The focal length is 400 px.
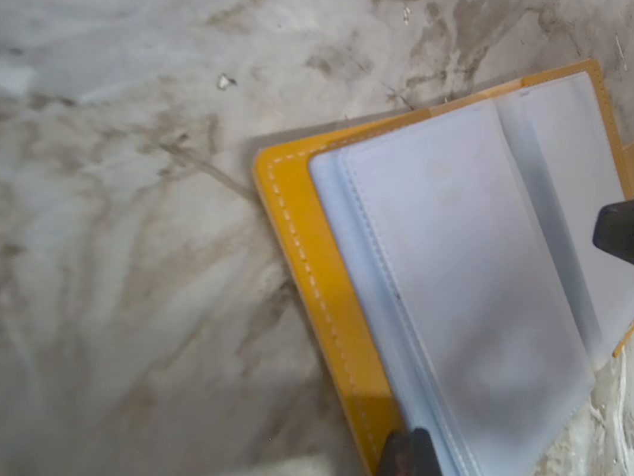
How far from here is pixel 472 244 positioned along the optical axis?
0.343ft

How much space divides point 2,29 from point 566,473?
180 mm

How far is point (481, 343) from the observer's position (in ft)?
0.332

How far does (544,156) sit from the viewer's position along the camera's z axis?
0.121 metres

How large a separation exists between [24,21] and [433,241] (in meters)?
0.091

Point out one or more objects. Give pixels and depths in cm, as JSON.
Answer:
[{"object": "card holder", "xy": [305, 256], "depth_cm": 9.3}]

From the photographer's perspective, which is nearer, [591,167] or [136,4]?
[136,4]

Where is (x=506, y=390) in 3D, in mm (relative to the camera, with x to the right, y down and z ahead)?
(52, 39, 102)

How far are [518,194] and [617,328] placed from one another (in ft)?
0.219

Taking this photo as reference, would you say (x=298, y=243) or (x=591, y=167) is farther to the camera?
(x=591, y=167)

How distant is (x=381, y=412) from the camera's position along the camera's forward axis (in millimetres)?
94

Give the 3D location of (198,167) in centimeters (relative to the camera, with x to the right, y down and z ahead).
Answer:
(-2.4, -1.4, 9.4)

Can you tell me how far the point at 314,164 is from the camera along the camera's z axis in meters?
0.094

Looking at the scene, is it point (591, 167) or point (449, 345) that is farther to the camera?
point (591, 167)

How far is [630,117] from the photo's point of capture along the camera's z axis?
6.84 inches

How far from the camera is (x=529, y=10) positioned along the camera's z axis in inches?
5.95

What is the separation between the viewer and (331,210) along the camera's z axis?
0.094 meters

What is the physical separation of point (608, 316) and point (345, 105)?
115mm
